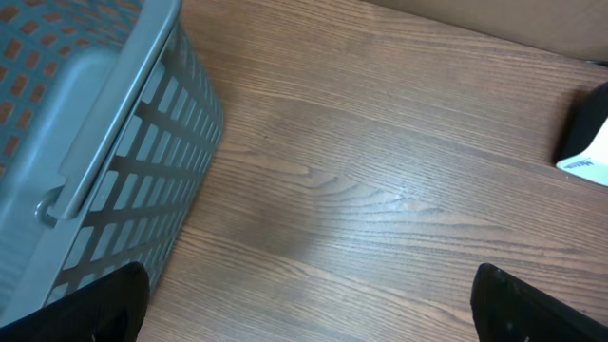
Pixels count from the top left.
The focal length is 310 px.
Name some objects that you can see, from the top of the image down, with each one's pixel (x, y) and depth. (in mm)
- blue plastic basket: [111, 122], 150 mm
- black and white object: [584, 155], 368 mm

